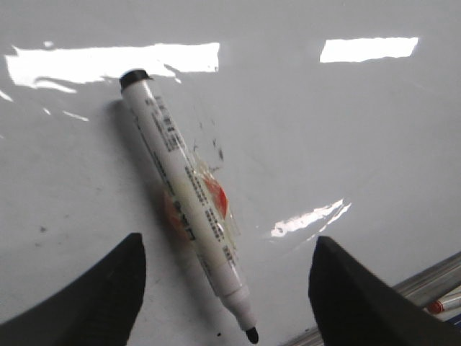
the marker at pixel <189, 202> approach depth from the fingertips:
40 mm
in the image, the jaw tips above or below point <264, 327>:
Above
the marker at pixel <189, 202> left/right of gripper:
Left
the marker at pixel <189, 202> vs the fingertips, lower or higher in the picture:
Higher
